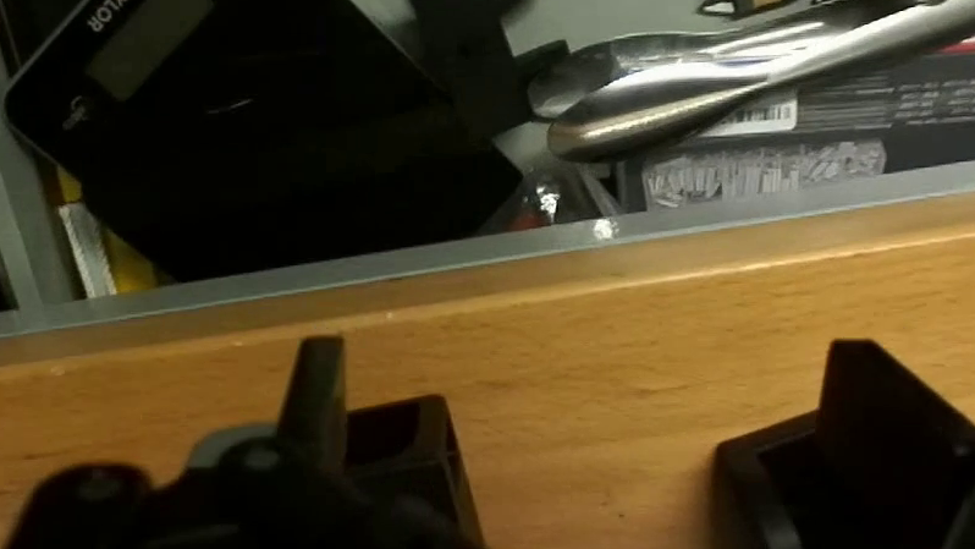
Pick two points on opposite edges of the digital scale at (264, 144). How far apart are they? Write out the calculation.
Physical size ≈ 14.7 cm
Edges: (133, 243), (371, 20)
Size in pixels = √((371 − 133)² + (243 − 20)²) = 326 px
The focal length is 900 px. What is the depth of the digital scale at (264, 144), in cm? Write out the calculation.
Depth = focal length × physical size / size in pixels = 900 × 14.7 / 326 = 40.6 cm
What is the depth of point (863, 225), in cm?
29.6
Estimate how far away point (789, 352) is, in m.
0.29
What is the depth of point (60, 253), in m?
0.43
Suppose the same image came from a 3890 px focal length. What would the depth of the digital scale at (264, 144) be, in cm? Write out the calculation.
Depth = focal length × physical size / size in pixels = 3890 × 14.7 / 326 = 175.4 cm
